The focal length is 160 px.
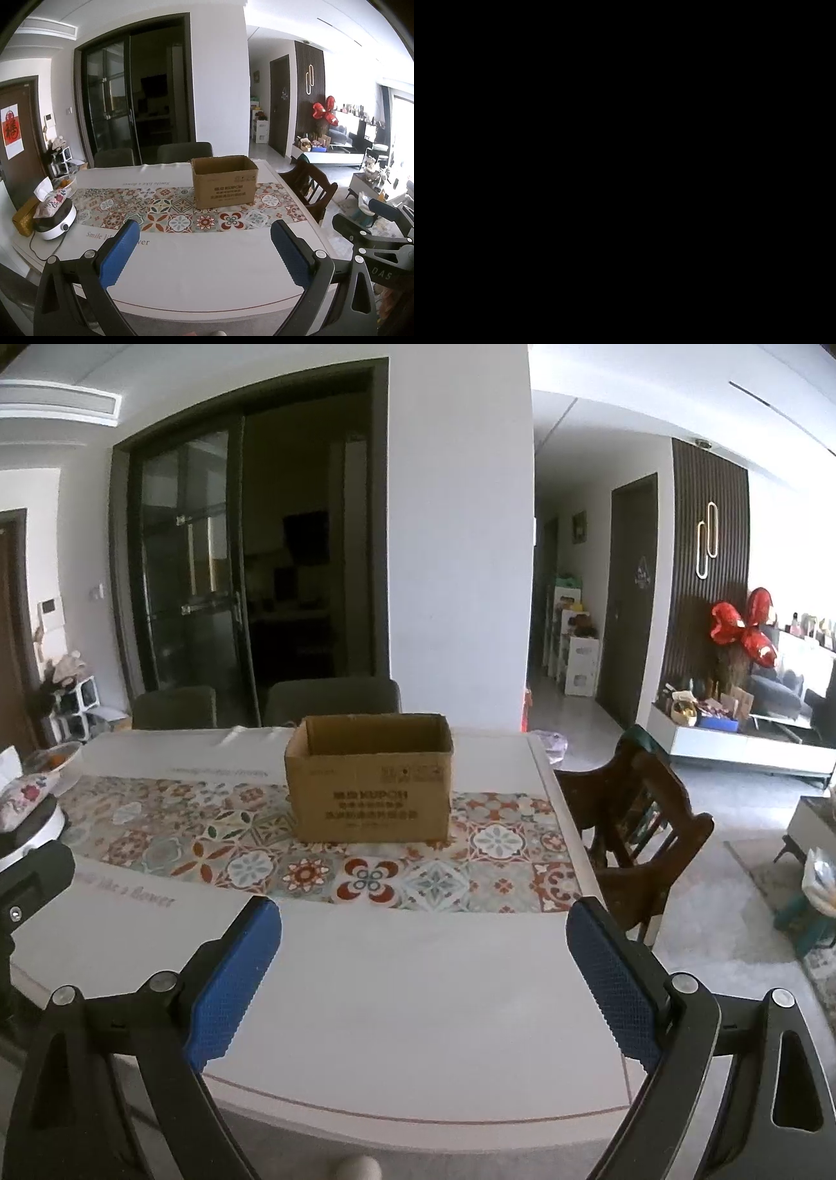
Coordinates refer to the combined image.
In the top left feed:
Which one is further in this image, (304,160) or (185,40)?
(185,40)

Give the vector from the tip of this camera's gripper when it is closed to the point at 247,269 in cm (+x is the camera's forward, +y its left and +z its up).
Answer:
(22.6, -11.0, -21.1)

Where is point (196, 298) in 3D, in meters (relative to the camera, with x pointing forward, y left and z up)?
(0.289, 0.019, -0.288)

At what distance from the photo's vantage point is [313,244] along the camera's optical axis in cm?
38.8

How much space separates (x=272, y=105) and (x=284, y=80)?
817 mm

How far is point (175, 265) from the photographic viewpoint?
14.83 inches

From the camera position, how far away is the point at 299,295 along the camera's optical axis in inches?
10.02

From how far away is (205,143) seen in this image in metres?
1.023

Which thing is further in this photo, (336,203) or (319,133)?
(319,133)

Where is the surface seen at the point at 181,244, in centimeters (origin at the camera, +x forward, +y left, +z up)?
(44.6, 7.1, -20.8)

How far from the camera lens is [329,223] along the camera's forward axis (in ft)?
4.228

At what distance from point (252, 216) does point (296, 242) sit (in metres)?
0.492

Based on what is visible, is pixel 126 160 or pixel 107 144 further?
pixel 107 144

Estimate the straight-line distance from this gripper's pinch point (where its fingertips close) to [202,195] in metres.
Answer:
0.426

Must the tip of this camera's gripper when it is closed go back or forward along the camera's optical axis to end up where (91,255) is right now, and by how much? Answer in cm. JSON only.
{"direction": "back", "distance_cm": 6.6}

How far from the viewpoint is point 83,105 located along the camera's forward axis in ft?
4.836

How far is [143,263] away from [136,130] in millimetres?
1720

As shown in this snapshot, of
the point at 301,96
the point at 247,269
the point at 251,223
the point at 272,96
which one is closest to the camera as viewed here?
the point at 247,269

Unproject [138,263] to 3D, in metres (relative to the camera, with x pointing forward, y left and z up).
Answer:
(0.377, 0.189, -0.250)

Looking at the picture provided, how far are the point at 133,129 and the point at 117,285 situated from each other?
175.3cm

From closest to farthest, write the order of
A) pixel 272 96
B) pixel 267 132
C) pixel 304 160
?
pixel 304 160 < pixel 272 96 < pixel 267 132

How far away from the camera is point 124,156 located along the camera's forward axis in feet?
3.323

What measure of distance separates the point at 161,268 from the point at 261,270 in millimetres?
270

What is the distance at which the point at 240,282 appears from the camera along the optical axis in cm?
32.3

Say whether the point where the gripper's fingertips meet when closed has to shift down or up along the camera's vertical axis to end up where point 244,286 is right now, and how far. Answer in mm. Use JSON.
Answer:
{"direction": "down", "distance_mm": 236}

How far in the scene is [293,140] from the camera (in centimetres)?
249.3

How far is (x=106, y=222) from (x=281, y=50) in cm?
362.7
